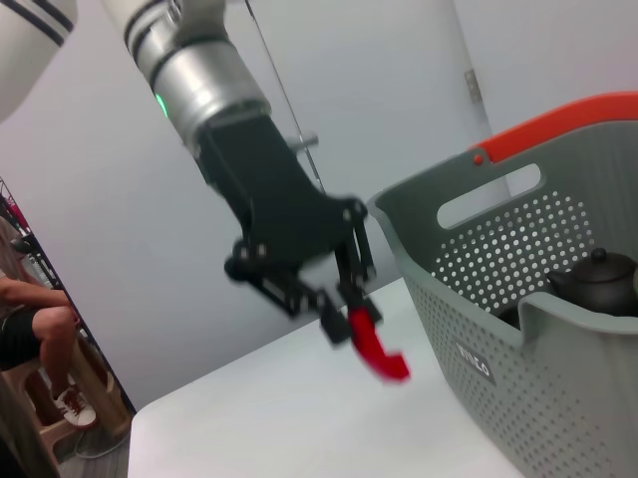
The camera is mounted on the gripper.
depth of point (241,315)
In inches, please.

35.9 inches

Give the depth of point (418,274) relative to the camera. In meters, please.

0.448 meters

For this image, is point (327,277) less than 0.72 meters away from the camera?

No

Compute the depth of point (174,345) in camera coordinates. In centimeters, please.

91.8 centimeters

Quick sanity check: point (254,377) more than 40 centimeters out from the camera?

Yes

